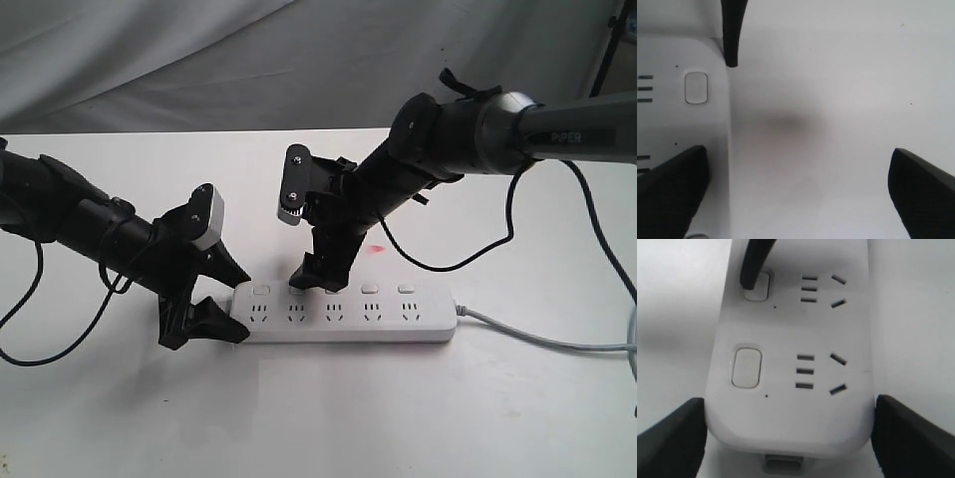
(1) Work out how far the power strip located at x=794, y=417 is from the camera's viewpoint. A rough figure will do.
Solution: 10 centimetres
(2) Distance from camera: which is greater, the switches located at x=758, y=290 or the point at x=929, y=436?
Solution: the switches located at x=758, y=290
(3) I want to know how far the switches located at x=758, y=290 is from the power strip located at x=794, y=417. A rough figure will do.
Solution: 5 centimetres
(4) Work out how far the point at x=738, y=387 is from the camera's viewpoint. A rough figure will do.
Solution: 11 centimetres
(5) delta depth the point at x=714, y=445 vs the point at x=752, y=402? A rough figure will do.
Solution: 3 centimetres
